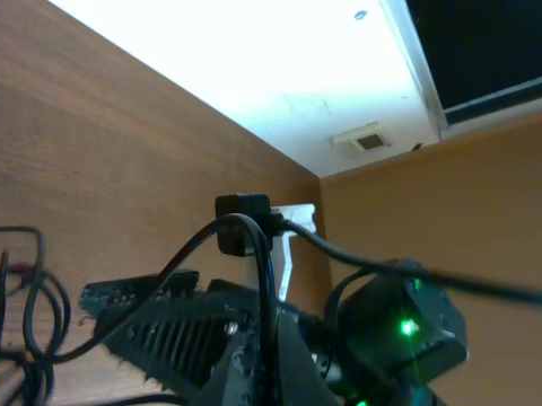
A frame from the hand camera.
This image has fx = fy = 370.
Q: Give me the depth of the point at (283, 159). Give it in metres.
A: Approximately 0.981 metres.
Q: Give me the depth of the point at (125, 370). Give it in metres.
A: Approximately 0.456 metres.
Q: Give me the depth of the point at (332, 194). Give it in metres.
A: Approximately 1.138 metres.
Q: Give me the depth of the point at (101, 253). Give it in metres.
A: Approximately 0.464 metres.
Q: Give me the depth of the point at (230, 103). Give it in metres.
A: Approximately 0.747 metres.
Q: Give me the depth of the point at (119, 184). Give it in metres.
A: Approximately 0.512 metres.
